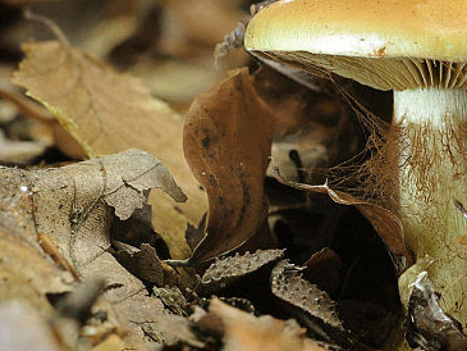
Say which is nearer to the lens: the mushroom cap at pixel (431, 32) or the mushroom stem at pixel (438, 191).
The mushroom cap

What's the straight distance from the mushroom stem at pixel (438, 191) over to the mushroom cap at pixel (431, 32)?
46 mm

